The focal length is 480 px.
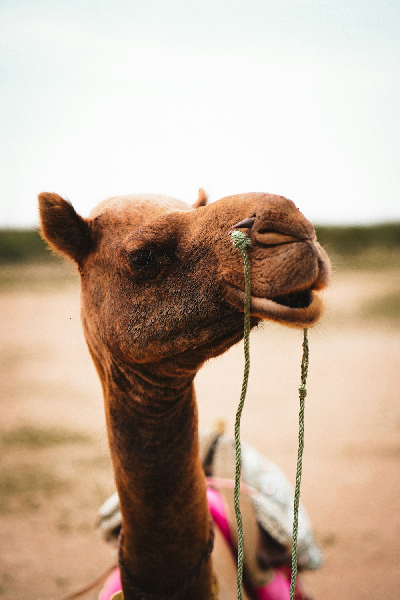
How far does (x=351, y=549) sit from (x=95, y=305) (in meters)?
4.50

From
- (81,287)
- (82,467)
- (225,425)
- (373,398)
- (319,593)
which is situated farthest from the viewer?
(373,398)

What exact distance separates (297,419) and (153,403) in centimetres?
663

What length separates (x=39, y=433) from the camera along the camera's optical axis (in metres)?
7.57

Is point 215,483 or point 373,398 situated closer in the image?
point 215,483

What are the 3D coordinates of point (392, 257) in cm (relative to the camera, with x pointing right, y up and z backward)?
(922, 204, -2291)

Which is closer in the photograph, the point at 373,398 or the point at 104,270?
the point at 104,270

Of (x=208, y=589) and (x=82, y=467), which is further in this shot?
(x=82, y=467)

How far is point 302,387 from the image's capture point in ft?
4.45

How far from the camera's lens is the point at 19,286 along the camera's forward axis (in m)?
21.0

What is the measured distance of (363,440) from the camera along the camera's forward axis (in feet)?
23.1

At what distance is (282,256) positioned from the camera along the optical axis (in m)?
1.16

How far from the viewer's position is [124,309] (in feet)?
5.03

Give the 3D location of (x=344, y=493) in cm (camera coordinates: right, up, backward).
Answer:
(176, -235, -583)

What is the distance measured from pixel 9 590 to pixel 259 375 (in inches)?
268

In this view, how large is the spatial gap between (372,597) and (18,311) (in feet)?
51.2

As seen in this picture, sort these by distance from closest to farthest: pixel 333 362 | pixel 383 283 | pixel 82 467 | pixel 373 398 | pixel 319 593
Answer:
pixel 319 593 < pixel 82 467 < pixel 373 398 < pixel 333 362 < pixel 383 283

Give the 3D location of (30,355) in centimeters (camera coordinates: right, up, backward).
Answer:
(-444, -146, -1250)

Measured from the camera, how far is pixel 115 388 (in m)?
1.67

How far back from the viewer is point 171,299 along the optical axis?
1420 mm

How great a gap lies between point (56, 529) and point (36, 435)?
2455mm

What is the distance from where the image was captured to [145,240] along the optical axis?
144 centimetres

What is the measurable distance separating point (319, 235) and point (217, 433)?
17.4 metres
